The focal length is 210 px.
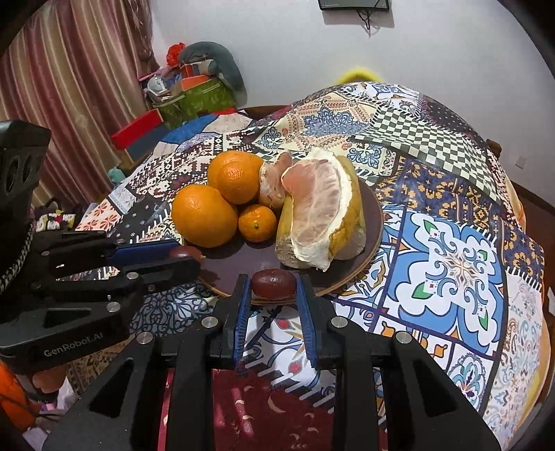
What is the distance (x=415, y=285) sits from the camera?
132 mm

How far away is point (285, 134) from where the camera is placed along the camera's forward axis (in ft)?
1.245

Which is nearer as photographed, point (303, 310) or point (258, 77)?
point (303, 310)

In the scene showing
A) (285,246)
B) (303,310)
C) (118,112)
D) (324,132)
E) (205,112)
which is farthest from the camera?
(118,112)

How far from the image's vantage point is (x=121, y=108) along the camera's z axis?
1.194 meters

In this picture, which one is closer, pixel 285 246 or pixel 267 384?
pixel 267 384

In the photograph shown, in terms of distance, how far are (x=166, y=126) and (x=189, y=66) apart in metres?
0.713

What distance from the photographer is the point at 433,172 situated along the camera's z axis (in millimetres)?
224

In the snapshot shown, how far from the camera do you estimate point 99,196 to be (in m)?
1.336

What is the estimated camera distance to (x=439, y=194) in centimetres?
19.5

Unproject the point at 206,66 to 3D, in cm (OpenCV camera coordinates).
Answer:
(-46.7, -118.9, 117.6)

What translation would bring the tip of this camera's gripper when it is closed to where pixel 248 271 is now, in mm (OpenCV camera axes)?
(-20, -2, 48)

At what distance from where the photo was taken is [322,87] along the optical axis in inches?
45.40

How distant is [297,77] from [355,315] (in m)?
1.512

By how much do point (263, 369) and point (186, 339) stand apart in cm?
7.5

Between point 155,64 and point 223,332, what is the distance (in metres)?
2.260

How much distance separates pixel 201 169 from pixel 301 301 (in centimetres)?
27.3

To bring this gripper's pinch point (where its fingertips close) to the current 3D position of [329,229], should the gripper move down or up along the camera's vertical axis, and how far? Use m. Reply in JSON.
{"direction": "up", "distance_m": 0.037}

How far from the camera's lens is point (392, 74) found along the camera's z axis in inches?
33.41

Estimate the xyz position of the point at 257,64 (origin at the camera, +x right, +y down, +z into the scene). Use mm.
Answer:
(-98, -1188, 1204)

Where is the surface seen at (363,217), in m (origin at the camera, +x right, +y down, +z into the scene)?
(0.066, -0.010, 0.145)

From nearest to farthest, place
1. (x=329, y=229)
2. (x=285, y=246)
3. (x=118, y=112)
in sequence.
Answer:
1. (x=329, y=229)
2. (x=285, y=246)
3. (x=118, y=112)

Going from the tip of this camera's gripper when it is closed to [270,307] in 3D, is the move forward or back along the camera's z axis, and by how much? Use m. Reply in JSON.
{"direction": "forward", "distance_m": 0.022}

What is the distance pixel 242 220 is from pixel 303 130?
28.8 cm

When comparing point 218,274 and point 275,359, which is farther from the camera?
point 218,274

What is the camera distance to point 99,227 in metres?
0.304

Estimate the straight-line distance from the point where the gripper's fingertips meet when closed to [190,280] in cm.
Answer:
5.5
